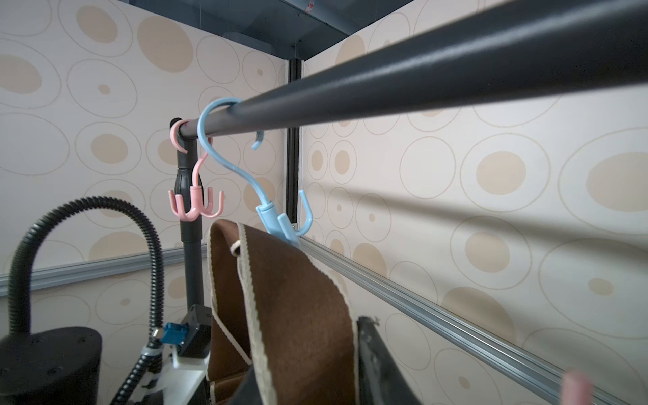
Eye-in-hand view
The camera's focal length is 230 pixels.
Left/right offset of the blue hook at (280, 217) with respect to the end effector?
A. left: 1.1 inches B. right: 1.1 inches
A

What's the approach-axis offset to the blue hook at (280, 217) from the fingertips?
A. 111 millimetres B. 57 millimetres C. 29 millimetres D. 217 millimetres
B

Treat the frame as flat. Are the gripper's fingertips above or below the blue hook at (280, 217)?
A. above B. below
B

